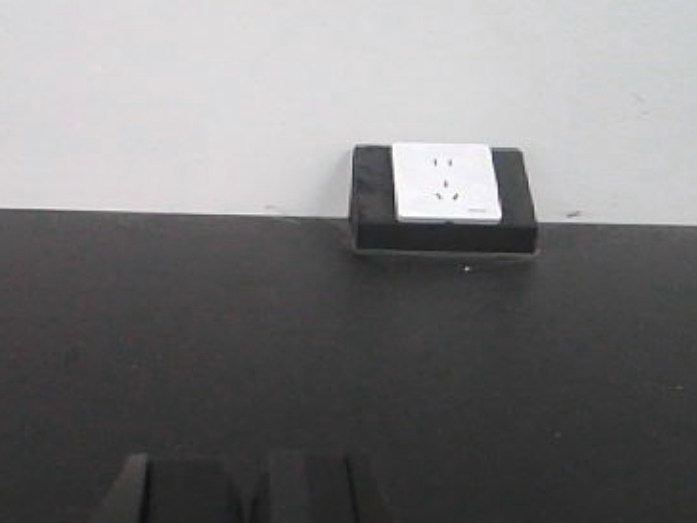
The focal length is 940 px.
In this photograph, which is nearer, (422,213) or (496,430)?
(496,430)

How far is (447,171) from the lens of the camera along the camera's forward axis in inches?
31.82

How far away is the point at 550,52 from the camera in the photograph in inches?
32.52

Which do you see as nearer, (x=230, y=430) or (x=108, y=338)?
(x=230, y=430)

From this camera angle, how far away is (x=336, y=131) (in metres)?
0.835

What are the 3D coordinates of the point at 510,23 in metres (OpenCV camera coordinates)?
(0.134, -0.198, 0.815)

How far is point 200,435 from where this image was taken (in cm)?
48.8

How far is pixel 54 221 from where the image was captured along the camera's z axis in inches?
31.77

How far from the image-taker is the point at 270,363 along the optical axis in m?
0.574

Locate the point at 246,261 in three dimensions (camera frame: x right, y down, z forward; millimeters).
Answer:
(-80, 0, 740)

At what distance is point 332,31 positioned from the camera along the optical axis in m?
0.805

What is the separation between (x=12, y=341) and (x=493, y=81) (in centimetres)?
46.6

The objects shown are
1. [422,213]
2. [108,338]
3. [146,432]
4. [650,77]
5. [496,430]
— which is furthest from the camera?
[650,77]

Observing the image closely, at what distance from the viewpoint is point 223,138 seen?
83.0cm

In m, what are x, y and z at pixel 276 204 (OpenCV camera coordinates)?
(-0.065, -0.052, 0.854)

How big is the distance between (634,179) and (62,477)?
607 millimetres

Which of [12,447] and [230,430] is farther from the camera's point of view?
[230,430]

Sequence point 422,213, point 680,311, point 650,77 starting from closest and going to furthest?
point 680,311, point 422,213, point 650,77

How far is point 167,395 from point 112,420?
0.132ft

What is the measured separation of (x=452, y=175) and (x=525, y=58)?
11.9cm

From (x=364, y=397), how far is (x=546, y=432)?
9.9 cm

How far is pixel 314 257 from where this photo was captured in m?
0.754

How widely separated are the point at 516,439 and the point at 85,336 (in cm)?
27.2
